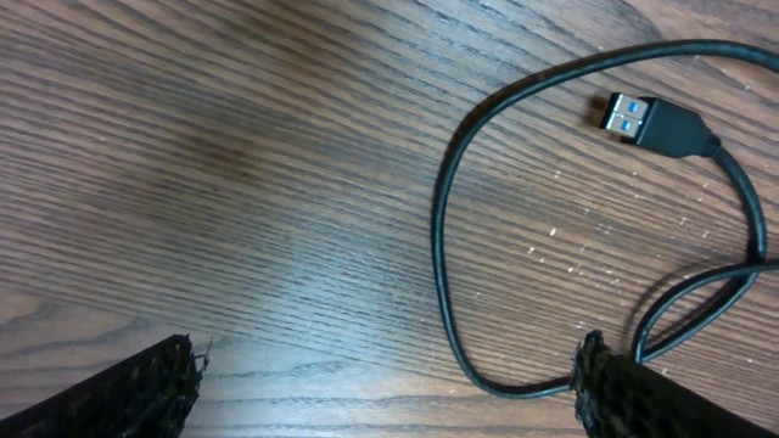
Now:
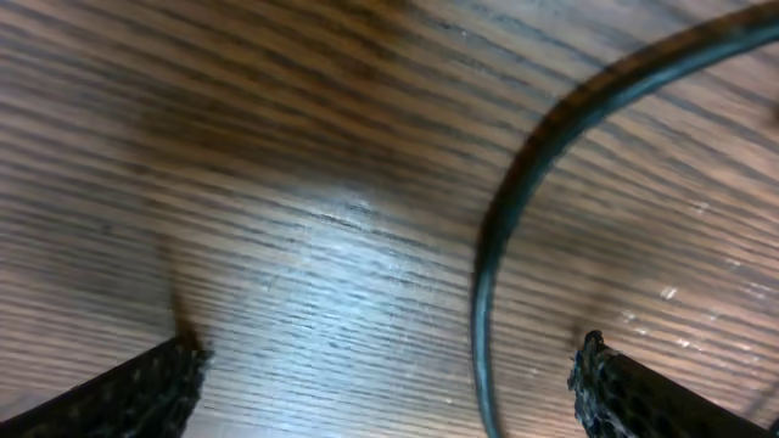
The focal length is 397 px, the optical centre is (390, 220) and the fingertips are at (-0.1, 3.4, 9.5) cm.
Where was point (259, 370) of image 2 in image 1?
[296, 295]
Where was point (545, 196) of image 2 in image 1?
[468, 168]
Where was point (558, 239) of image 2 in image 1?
[479, 195]
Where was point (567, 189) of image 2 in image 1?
[480, 163]
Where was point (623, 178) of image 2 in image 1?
[510, 156]
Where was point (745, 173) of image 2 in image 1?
[577, 153]
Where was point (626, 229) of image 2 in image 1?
[518, 188]
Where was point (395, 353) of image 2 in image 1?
[385, 279]
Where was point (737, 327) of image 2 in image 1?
[599, 256]
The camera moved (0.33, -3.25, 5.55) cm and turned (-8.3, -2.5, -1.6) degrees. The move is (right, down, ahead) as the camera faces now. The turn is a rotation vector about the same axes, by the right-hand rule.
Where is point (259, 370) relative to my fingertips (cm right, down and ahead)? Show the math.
Match in image 1: (296, 295)
Lens distortion: small
With the camera's turn undone = (296, 295) rotated by (8.3, 2.5, 1.6) degrees = (314, 234)
Parallax in y = 234 − 370 = -136 px
Pixels from centre = 234 − 220 = 14 px
Depth = (focal length × move down − pixels from centre × move ahead) / parallax = (397 × (-3.25) − 14 × 5.55) / (-136) = (-1290.25 − 77.7) / (-136) = -1367.95 / (-136) = 10.1 cm
Right of the camera = (x − centre x) × depth / focal length = (259 − 390) × 10.1 / 397 = -3.3 cm
Down from the camera = (y − centre y) × depth / focal length = (370 − 220) × 10.1 / 397 = 3.8 cm
From the fingertips = (right, down, depth) − fingertips = (-3.3, 3.8, 10.1) − (-0.1, 3.4, 9.5) = (-3.2, 0.4, 0.6) cm
Between the fingers? maybe
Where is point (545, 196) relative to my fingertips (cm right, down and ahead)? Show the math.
Match in image 1: (468, 168)
Lens distortion: small
With the camera's turn undone = (468, 168) rotated by (8.3, 2.5, 1.6) degrees = (491, 110)
Parallax in y = 110 − 196 = -86 px
Pixels from centre = 110 − 220 = -110 px
Depth = (focal length × move down − pixels from centre × move ahead) / parallax = (397 × (-3.25) − (-110) × 5.55) / (-86) = (-1290.25 − (-610.5)) / (-86) = -679.75 / (-86) = 7.9 cm
Right of the camera = (x − centre x) × depth / focal length = (545 − 390) × 7.9 / 397 = 3.1 cm
Down from the camera = (y − centre y) × depth / focal length = (196 − 220) × 7.9 / 397 = -0.5 cm
From the fingertips = (right, down, depth) − fingertips = (3.1, -0.5, 7.9) − (-0.1, 3.4, 9.5) = (3.2, -3.9, -1.6) cm
Between the fingers? no
